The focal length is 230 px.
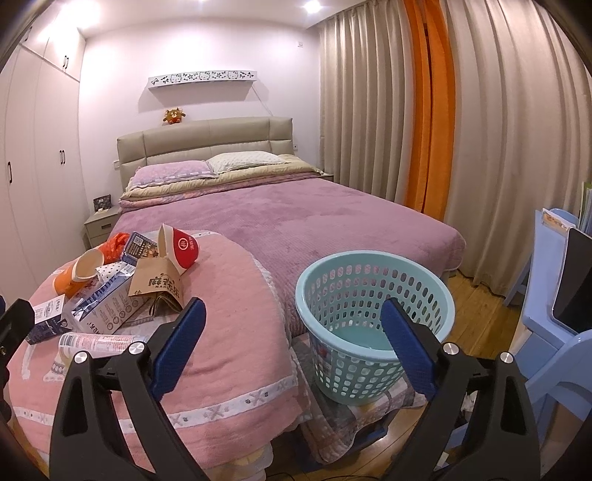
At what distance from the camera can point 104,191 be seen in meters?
1.689

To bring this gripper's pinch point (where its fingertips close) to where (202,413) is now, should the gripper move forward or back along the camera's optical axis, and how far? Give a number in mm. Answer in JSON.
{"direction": "forward", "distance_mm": 33}

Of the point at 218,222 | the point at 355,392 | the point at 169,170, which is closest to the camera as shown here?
the point at 355,392

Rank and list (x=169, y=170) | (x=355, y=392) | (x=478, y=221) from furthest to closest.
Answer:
(x=169, y=170) → (x=478, y=221) → (x=355, y=392)

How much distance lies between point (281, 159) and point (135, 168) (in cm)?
137.2

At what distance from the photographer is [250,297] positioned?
0.312 metres

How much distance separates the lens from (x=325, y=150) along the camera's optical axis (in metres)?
2.647

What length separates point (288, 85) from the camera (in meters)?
2.252

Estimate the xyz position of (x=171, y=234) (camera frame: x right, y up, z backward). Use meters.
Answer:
(-0.201, 0.010, -0.329)

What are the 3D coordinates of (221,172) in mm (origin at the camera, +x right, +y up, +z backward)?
(-588, 529, -1667)

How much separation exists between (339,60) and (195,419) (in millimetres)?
2880

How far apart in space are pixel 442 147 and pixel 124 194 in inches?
95.25

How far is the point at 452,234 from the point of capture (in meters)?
1.002

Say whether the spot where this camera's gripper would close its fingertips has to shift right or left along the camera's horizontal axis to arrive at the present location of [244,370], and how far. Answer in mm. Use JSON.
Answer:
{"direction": "left", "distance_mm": 57}

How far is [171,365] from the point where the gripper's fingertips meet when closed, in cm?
7.9

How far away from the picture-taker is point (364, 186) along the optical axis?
2211 mm

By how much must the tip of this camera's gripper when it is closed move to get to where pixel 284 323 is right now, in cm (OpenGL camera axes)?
(-1.6, -7.3, -16.1)

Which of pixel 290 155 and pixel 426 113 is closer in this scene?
pixel 426 113

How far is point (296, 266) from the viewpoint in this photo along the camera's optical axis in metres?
0.722

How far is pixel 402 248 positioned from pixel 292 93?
237.5 cm

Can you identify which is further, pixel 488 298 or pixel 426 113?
pixel 426 113

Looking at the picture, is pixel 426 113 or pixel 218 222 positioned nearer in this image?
pixel 218 222

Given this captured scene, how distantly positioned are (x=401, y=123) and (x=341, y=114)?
0.813 meters

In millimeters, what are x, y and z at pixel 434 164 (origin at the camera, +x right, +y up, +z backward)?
(1071, 589, -1464)

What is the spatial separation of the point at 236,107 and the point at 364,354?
254.7cm

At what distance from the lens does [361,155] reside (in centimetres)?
213.1

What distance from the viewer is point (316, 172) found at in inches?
79.75
